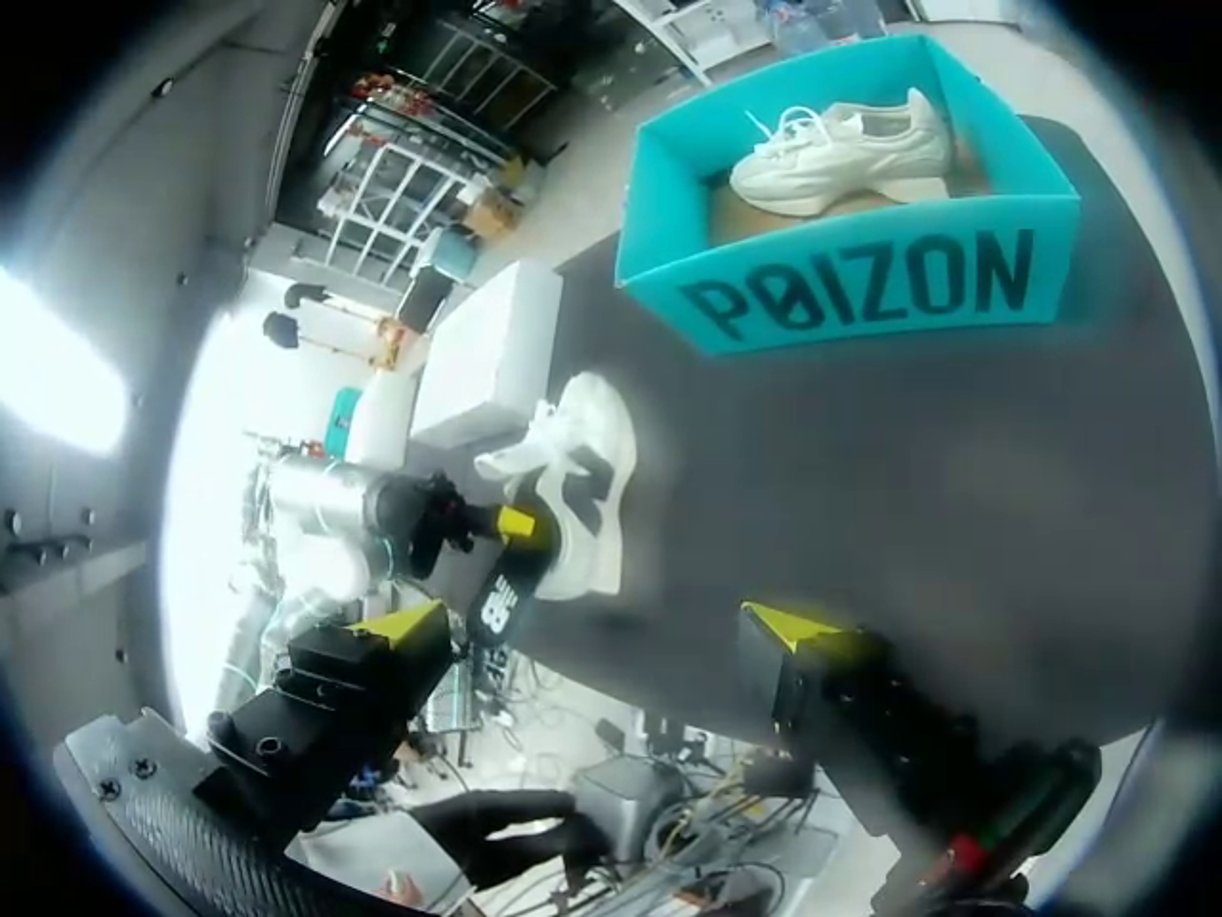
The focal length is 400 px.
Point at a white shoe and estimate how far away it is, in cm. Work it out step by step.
Pixel: (579, 444)
Edges: (536, 407), (620, 583)
Size in the image = sqrt((620 - 536)^2 + (583 - 407)^2) = 195 px
True size ≈ 23.6 cm
Depth = focal length * true size / size in the image = 400 * 23.6 / 195 = 48.4 cm
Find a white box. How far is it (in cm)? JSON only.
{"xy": [489, 354], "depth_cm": 62.3}
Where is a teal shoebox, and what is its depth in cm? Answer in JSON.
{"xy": [736, 304], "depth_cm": 32.4}
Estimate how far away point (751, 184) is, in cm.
36.9
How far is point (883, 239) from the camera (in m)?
0.191
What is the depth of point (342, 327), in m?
3.797
